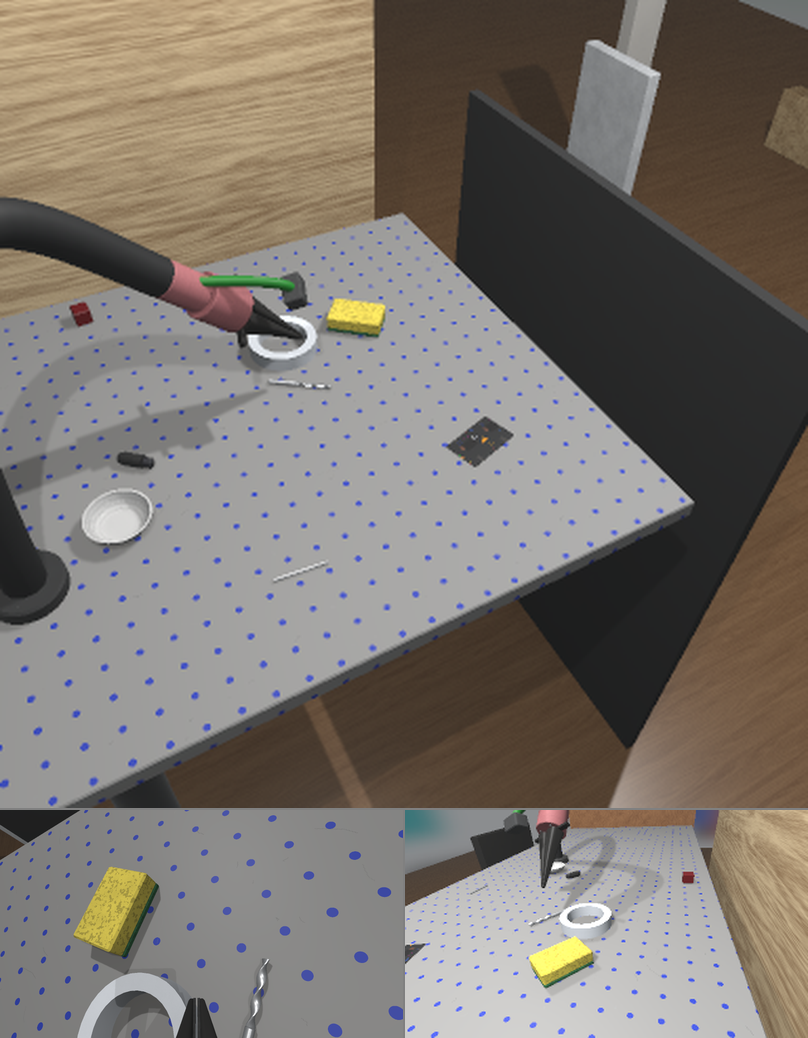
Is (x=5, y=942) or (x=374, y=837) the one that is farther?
(x=5, y=942)

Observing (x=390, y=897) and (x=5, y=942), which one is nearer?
(x=390, y=897)

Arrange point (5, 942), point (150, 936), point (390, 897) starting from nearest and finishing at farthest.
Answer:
point (390, 897)
point (150, 936)
point (5, 942)

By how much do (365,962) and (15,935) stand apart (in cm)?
40.0

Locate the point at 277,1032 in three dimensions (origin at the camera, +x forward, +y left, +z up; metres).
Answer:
(0.157, -0.054, -0.077)

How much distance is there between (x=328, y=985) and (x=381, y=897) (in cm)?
7.7

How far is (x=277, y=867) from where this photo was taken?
201 millimetres

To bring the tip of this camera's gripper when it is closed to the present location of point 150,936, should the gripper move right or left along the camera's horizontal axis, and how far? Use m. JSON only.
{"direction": "left", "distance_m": 0.049}

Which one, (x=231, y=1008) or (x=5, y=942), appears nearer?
(x=231, y=1008)

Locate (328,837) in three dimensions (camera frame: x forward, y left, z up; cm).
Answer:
(19.4, -11.3, 7.7)

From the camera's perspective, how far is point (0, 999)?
0.882ft

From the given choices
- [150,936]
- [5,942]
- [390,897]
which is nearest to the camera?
[390,897]

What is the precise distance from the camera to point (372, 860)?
175 millimetres

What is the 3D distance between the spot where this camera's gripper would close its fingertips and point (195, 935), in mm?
107

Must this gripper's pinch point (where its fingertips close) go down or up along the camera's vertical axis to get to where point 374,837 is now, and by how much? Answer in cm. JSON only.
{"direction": "up", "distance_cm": 10.8}

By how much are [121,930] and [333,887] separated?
0.189 meters

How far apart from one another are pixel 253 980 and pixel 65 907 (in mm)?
254

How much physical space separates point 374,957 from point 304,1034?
71 millimetres

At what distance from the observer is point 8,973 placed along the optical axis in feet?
0.921

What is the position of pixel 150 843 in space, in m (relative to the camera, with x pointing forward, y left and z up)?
(0.272, 0.063, 0.099)

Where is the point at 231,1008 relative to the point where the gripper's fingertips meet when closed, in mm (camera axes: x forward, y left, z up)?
(70, -26, -30)

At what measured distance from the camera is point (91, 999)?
0.222 meters

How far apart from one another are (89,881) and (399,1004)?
328 mm

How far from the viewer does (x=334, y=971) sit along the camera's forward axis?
0.158 metres

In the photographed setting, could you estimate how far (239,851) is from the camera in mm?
222

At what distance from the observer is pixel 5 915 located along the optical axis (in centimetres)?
32.9

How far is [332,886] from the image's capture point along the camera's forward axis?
0.179 m
